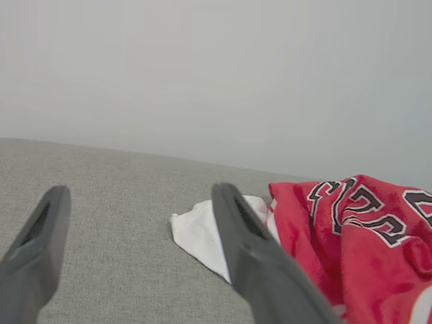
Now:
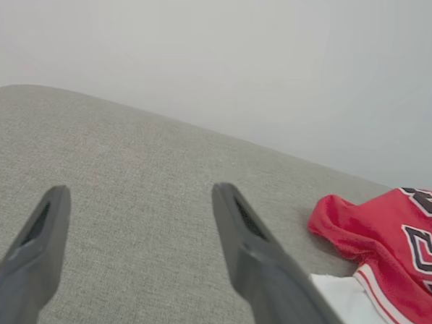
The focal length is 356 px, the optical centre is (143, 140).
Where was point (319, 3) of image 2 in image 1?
[239, 21]
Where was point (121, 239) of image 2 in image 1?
[85, 297]
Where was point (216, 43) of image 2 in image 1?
[152, 70]
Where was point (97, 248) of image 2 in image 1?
[61, 312]
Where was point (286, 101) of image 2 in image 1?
[226, 114]
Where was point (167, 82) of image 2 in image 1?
[111, 113]
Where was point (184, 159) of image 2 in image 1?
[137, 196]
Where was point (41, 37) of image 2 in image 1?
out of view
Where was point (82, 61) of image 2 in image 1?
[23, 105]
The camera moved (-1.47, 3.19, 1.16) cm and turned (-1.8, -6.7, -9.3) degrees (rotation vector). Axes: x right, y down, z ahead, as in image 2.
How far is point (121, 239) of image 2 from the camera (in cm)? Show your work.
In image 1: (85, 297)
Lens distortion: small
Without the rotation = (85, 297) rotated by (1.8, 6.7, 9.3) degrees = (105, 274)
Disparity in y = 274 - 239 = 35 px
Pixels from centre = 274 - 140 = 134 px
Depth = (focal length * move down - pixels from centre * move ahead) / disparity = (356 * 3.19 - 134 * 1.16) / 35 = (1135.64 - 155.44) / 35 = 980.2 / 35 = 28.0 cm
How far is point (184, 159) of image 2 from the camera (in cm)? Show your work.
In image 1: (137, 196)
Lens distortion: small
Without the rotation = (137, 196) rotated by (1.8, 6.7, 9.3) degrees = (170, 186)
Disparity in y = 186 - 159 = 27 px
Pixels from centre = 186 - 140 = 46 px
Depth = (focal length * move down - pixels from centre * move ahead) / disparity = (356 * 3.19 - 46 * 1.16) / 27 = (1135.64 - 53.36) / 27 = 1082.28 / 27 = 40.1 cm
